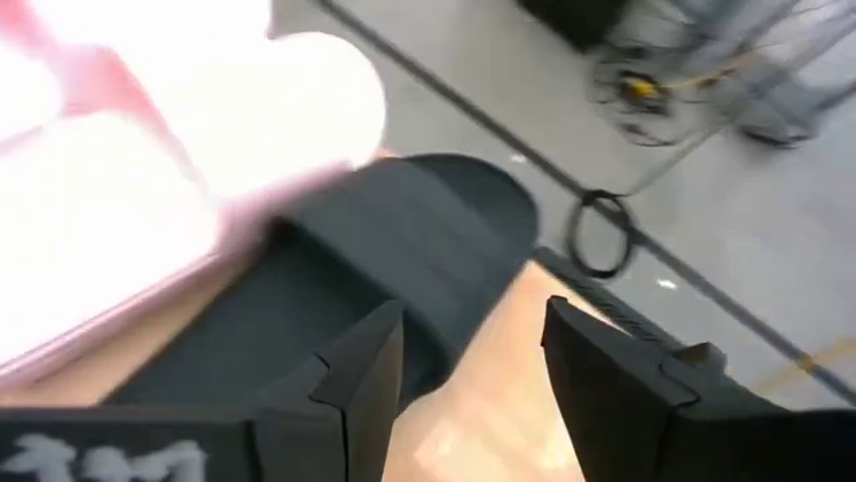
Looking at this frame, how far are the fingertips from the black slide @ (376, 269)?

About 7.4 cm.

